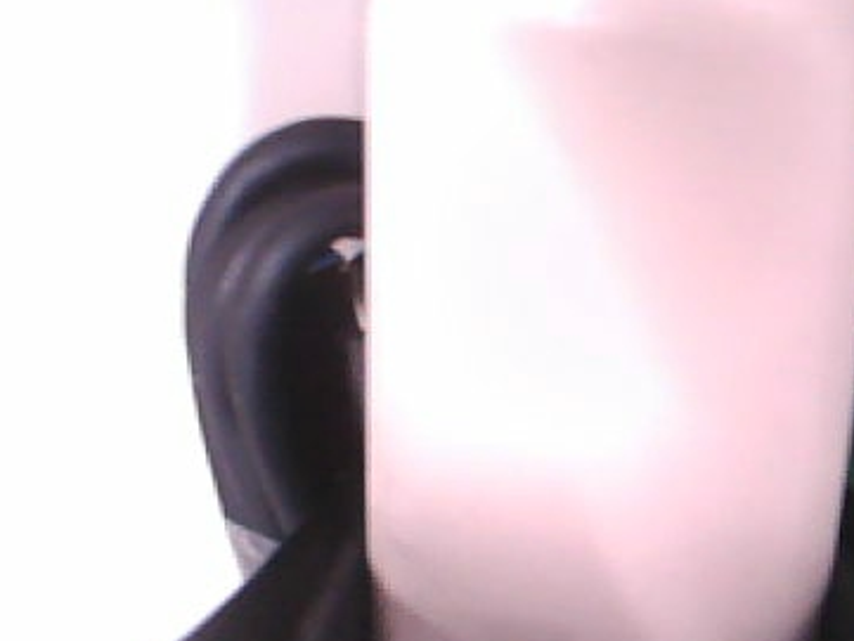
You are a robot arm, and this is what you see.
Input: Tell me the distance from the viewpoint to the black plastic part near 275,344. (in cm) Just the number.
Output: 12.3
